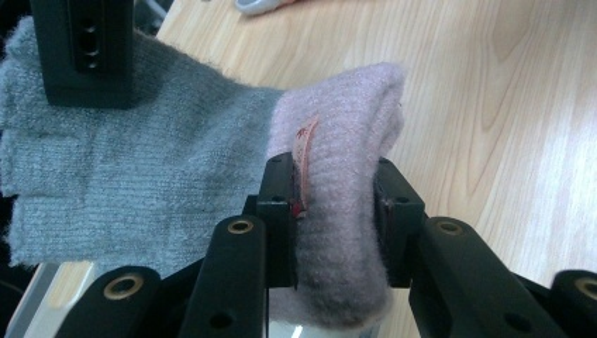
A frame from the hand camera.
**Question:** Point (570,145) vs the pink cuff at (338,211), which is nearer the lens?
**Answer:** the pink cuff at (338,211)

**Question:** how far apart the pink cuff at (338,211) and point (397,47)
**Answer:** about 243 millimetres

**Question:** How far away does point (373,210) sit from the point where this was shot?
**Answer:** about 83 millimetres

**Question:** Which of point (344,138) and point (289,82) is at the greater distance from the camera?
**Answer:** point (289,82)

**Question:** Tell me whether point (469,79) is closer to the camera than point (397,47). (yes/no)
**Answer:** yes

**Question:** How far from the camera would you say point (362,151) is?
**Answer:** about 87 millimetres

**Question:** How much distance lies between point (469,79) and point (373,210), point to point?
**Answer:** about 208 millimetres

